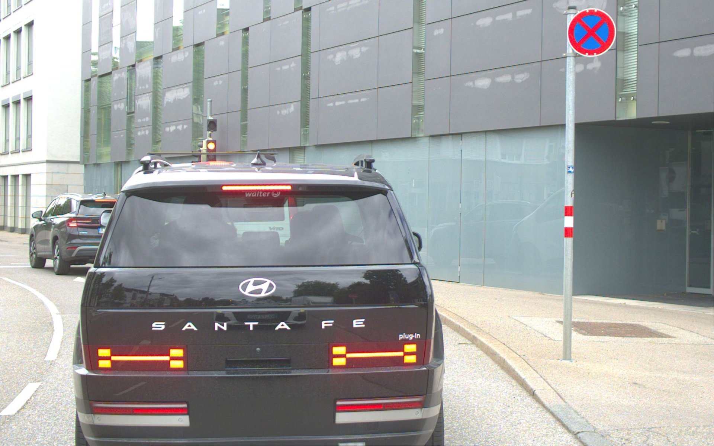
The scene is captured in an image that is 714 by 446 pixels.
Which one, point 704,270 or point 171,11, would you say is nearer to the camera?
point 704,270

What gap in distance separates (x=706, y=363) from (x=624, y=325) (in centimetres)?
344

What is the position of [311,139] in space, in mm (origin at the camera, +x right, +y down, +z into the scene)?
(-1012, -1848, 30039)

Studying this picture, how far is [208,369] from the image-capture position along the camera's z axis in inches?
226

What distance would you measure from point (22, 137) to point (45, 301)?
44.9 meters

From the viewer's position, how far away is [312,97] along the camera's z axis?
1185 inches

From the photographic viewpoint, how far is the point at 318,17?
30.0 m

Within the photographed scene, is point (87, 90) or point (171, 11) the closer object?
point (171, 11)

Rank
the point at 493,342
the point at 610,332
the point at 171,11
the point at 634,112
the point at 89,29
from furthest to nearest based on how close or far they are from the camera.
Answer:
the point at 89,29, the point at 171,11, the point at 634,112, the point at 610,332, the point at 493,342

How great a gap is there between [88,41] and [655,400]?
48905 mm

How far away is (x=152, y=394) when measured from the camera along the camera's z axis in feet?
19.0

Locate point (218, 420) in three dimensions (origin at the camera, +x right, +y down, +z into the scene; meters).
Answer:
(-0.62, 0.91, 5.80)

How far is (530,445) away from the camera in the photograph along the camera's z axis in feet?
26.1

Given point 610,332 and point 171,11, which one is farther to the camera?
point 171,11

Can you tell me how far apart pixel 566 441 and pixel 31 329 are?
28.9 ft

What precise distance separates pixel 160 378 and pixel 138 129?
38.8 m

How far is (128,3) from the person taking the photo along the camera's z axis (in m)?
45.3

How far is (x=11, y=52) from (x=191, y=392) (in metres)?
64.4

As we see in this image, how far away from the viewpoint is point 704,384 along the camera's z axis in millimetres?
10229

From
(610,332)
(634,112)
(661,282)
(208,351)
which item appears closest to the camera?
(208,351)

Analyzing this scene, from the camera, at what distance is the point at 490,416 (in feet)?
29.6

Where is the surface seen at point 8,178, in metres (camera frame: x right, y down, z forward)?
(-18.27, -2.07, 67.18)

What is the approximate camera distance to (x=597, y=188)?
20.7 m
